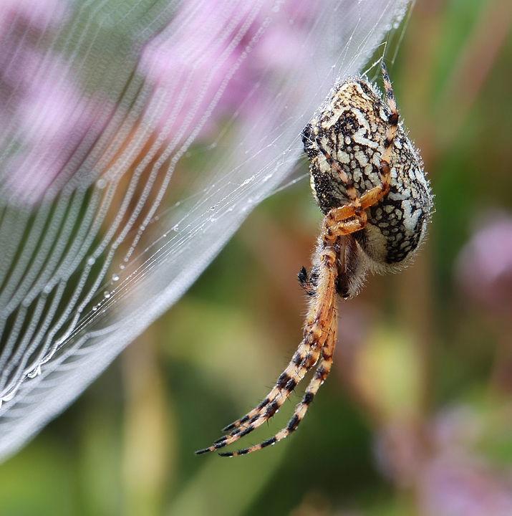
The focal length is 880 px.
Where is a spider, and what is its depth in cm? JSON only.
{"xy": [350, 231], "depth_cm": 5.6}
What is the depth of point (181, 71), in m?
0.063
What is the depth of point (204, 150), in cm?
6.5
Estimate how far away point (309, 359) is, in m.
0.062
